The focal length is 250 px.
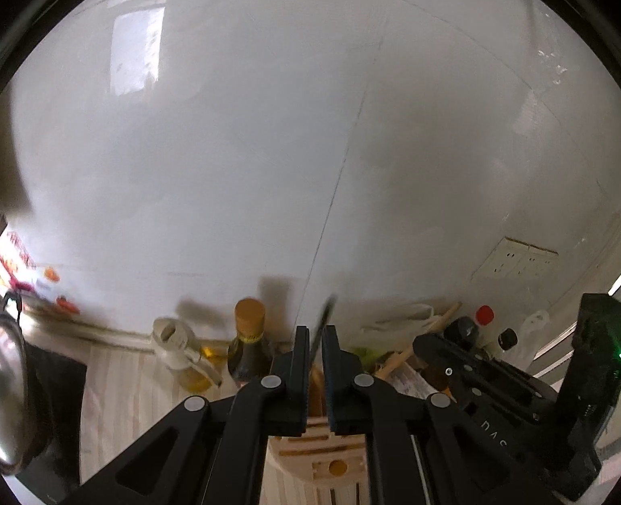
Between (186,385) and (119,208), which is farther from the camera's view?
(186,385)

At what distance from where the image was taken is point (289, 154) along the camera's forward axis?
17.9 cm

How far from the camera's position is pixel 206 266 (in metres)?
0.25

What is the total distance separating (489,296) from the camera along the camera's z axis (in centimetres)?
38.3

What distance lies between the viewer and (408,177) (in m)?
0.20

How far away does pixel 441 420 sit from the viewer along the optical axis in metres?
0.05

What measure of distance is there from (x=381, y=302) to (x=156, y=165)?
0.32m

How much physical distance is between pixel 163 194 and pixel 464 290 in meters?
0.43

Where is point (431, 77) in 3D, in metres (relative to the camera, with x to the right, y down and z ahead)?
(0.089, -0.133, 0.135)

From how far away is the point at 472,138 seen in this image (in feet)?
0.56

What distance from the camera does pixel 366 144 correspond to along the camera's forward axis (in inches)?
6.99

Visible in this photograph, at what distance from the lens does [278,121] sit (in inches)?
6.23

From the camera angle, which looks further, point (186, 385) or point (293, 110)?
point (186, 385)

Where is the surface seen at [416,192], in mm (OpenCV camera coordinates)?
(99, -58, 214)

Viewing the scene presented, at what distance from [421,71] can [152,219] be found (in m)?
0.26

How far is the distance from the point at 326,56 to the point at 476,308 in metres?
0.48

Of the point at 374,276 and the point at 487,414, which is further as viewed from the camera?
the point at 374,276

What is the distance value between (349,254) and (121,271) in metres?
0.28

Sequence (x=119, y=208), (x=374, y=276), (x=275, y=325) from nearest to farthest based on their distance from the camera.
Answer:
(x=119, y=208), (x=374, y=276), (x=275, y=325)

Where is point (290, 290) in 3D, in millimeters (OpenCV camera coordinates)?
(-24, 46, 300)

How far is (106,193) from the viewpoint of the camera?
6.55 inches

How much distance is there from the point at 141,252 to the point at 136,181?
9.2 centimetres

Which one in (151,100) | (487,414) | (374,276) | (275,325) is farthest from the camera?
(275,325)
